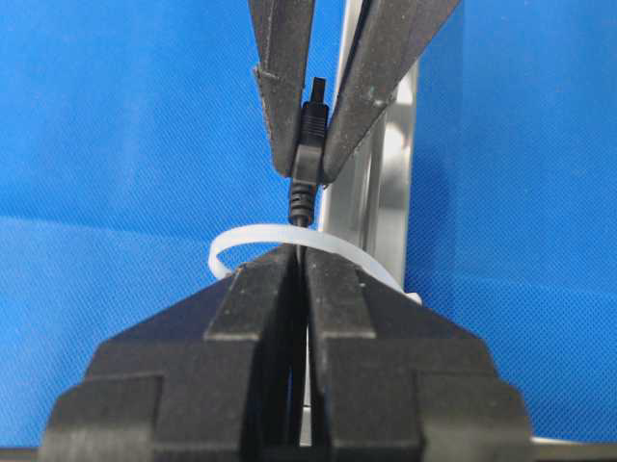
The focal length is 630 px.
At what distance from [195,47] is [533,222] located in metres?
0.159

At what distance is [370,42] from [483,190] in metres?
0.142

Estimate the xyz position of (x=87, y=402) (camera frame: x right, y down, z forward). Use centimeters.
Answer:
(-2.4, 1.8, 6.9)

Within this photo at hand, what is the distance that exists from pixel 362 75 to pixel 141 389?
3.10 inches

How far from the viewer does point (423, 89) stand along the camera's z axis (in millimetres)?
266

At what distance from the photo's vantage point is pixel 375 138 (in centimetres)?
22.6

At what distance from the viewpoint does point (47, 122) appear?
25.8cm

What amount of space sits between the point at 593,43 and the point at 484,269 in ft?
0.398

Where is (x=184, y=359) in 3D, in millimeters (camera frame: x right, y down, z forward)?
(-15, 15, 76)

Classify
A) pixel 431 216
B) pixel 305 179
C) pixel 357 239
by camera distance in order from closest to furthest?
pixel 305 179 → pixel 357 239 → pixel 431 216

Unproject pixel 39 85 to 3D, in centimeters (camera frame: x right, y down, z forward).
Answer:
(-11.2, -6.6, 26.5)

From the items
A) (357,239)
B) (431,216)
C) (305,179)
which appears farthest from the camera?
(431,216)

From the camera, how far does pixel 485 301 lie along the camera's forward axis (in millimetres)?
230

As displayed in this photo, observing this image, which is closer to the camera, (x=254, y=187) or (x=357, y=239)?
(x=357, y=239)

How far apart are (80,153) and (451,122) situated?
0.499ft

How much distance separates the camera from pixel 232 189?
247mm

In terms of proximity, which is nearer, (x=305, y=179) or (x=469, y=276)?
(x=305, y=179)

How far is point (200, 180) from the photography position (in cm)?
24.8

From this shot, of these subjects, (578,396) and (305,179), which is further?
(578,396)

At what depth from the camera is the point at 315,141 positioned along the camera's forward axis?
0.141m

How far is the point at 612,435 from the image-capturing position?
212 millimetres

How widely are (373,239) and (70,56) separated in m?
0.159

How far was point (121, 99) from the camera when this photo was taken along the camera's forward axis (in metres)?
0.263
